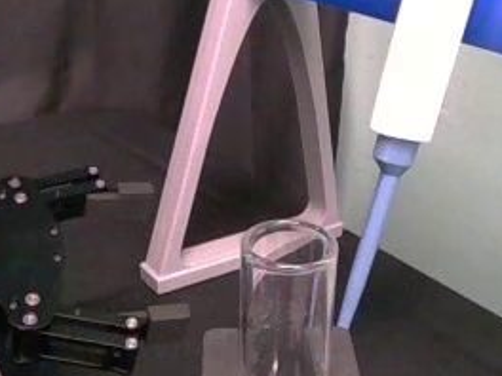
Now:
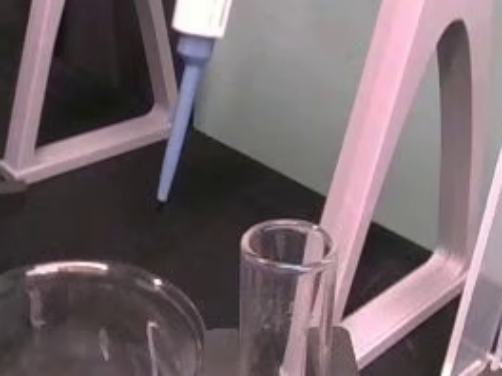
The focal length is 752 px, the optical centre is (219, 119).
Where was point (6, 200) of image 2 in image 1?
[164, 326]
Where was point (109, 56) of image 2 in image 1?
[244, 143]
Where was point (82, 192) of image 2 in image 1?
[231, 304]
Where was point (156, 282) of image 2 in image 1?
out of view
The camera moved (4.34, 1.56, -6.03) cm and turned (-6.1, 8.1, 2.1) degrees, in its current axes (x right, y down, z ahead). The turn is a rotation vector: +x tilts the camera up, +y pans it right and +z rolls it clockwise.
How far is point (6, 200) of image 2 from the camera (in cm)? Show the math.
Same point in image 1: (164, 326)
Lens distortion: small
With the camera's turn undone = (164, 326) rotated by (6.1, -8.1, -2.1) degrees = (64, 249)
Disparity in x = 64 − 6 = 58 px
Pixels from centre = 64 − 219 = -155 px
Depth = (focal length × move right − pixels from centre × move ahead) ÷ disparity = (752 × 4.34 − (-155) × (-6.03)) ÷ 58 = (3263.68 − 934.65) ÷ 58 = 2329.03 ÷ 58 = 40.2 cm
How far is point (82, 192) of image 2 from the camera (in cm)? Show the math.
Same point in image 1: (231, 304)
Lens distortion: small
With the camera's turn undone = (231, 304) rotated by (6.1, -8.1, -2.1) degrees = (130, 223)
Disparity in x = 130 − 82 = 48 px
Pixels from centre = 130 − 219 = -89 px
Depth = (focal length × move right − pixels from centre × move ahead) ÷ disparity = (752 × 4.34 − (-89) × (-6.03)) ÷ 48 = (3263.68 − 536.67) ÷ 48 = 2727.01 ÷ 48 = 56.8 cm
